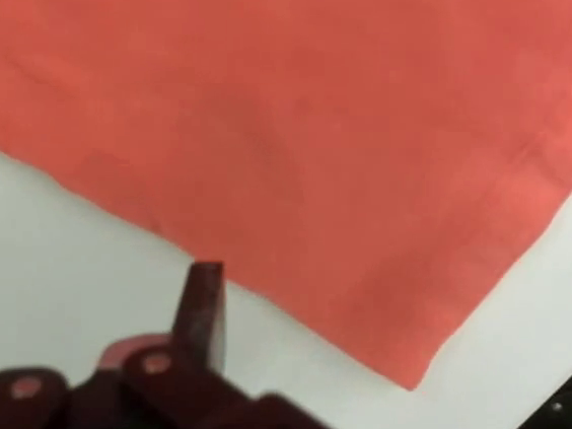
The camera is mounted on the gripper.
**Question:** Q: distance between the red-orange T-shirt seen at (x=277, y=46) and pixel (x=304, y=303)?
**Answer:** Roughly 8.6 cm.

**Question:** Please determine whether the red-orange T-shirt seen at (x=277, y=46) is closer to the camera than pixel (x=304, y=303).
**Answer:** Yep

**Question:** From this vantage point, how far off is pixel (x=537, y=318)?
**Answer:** It's 25.7 cm away.

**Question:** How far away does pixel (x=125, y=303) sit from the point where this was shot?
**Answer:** Its depth is about 25.7 cm.

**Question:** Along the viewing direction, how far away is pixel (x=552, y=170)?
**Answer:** It's roughly 22.7 cm from the lens.

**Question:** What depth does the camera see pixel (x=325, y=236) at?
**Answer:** 23.7 cm.

